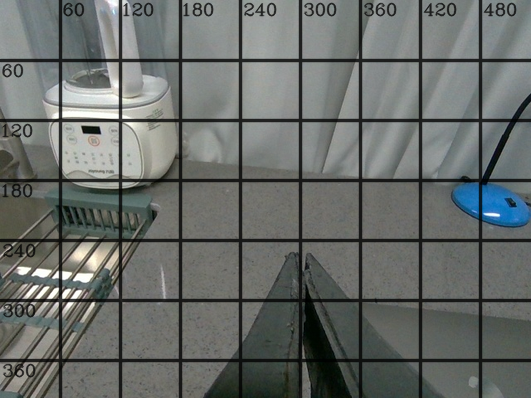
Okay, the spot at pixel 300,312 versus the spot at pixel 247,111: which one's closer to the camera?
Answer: the spot at pixel 300,312
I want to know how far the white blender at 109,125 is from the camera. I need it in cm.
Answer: 53.4 centimetres
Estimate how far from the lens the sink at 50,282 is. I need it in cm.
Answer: 52.3 centimetres
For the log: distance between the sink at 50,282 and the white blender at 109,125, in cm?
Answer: 26.8 centimetres
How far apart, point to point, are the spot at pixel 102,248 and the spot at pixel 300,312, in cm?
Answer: 61.7 centimetres
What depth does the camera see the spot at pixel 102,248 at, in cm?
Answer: 60.7 centimetres
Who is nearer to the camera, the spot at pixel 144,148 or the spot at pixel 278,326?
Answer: the spot at pixel 278,326
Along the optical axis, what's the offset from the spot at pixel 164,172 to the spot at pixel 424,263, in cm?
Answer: -13.2 centimetres
